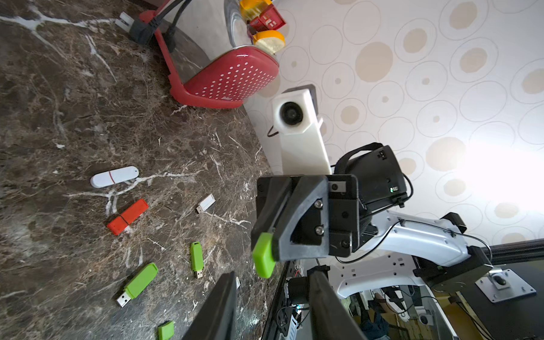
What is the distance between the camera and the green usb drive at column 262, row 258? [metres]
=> 0.114
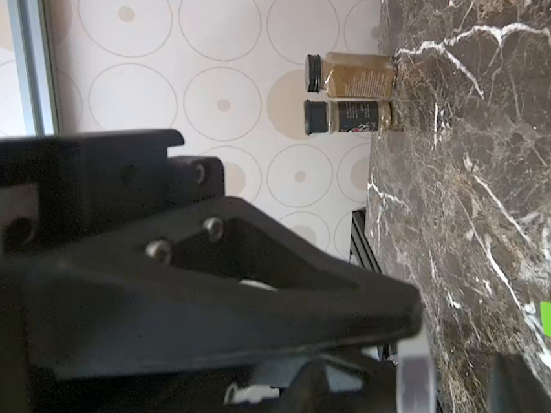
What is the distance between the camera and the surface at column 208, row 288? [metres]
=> 0.107
